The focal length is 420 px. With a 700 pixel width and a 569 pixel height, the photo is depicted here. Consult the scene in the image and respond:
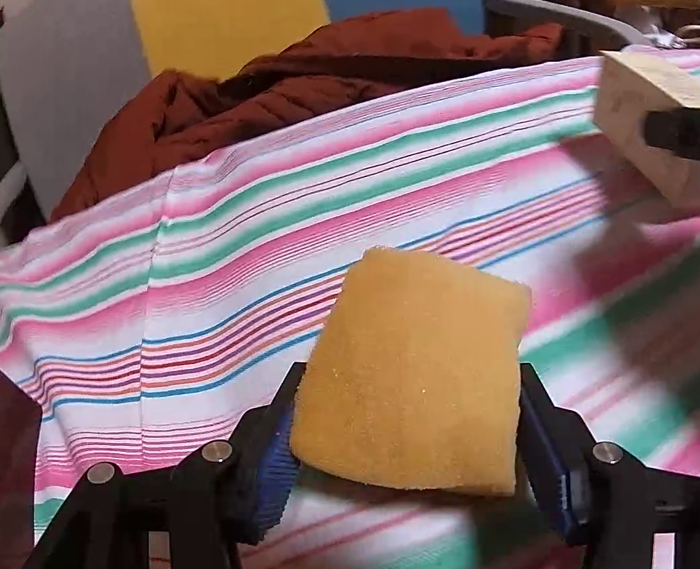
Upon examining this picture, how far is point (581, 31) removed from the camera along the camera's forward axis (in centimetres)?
55.6

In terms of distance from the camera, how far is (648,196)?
0.591 ft

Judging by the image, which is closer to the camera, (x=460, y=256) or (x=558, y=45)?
(x=460, y=256)

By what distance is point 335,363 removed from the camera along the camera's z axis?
0.345 ft

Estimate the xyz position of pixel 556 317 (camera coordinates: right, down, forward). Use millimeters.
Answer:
(78, 13, 143)

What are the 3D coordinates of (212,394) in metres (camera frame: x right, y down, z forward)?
(-0.057, 0.045, 0.159)

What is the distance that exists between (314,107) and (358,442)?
40.0cm

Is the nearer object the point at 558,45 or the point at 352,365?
the point at 352,365

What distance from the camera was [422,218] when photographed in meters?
0.201

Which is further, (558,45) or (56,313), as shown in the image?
(558,45)

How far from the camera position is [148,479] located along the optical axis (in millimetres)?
74

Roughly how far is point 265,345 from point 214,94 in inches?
15.87

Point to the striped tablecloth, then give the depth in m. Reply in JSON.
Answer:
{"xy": [298, 221], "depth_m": 0.220}

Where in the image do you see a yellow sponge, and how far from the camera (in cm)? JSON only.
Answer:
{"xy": [412, 383], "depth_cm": 9.7}

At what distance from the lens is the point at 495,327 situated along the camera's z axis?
0.345 ft

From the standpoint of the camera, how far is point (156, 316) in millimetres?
194

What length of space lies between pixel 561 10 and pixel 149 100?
72.6 centimetres

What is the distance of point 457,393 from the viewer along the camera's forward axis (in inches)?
3.67

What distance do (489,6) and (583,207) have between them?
86.4 cm
